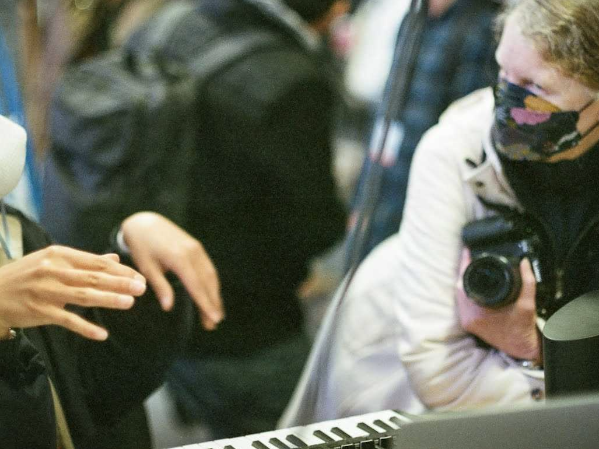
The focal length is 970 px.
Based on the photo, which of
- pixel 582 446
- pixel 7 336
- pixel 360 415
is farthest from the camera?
pixel 360 415

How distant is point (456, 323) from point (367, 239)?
13.2 inches

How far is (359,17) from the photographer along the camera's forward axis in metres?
2.40

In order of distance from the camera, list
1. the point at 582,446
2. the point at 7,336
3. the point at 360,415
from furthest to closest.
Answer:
the point at 360,415 → the point at 7,336 → the point at 582,446

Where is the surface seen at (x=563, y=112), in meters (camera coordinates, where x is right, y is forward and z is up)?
(0.61, 2.24, 0.26)

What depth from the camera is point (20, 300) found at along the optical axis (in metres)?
1.83

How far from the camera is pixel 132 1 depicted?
6.76 feet

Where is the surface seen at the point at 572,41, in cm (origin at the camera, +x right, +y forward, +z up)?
(63, 223, 42)

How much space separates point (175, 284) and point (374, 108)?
2.33 ft

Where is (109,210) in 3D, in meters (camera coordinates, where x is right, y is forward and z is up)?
(-0.40, 2.04, 0.03)

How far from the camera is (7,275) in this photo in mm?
1827

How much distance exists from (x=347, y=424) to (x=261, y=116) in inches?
29.0

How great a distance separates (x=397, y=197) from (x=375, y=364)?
1.43 ft

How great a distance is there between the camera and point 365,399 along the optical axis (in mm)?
2468

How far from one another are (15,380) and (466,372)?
110 cm

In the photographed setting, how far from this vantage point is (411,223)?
2.39 metres

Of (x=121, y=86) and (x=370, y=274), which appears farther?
(x=370, y=274)

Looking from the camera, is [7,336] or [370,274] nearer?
[7,336]

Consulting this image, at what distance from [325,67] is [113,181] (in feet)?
2.09

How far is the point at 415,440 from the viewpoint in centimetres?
128

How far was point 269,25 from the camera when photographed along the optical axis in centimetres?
228

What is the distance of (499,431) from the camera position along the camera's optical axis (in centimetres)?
132

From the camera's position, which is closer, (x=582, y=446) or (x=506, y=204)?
(x=582, y=446)
